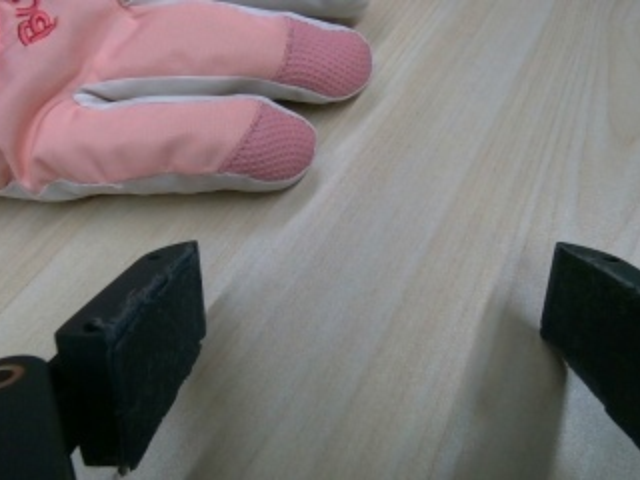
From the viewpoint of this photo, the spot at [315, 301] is 11 cm away.
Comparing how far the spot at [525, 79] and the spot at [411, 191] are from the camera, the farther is the spot at [525, 79].
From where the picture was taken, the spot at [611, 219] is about 12 cm away.
